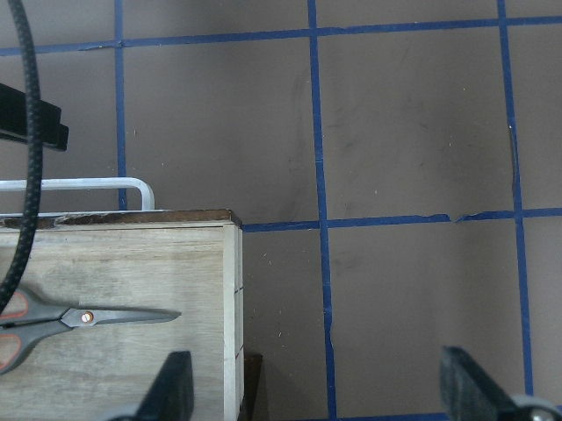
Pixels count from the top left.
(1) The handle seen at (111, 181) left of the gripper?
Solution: yes
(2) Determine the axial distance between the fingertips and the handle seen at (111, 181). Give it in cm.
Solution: 20.1 cm
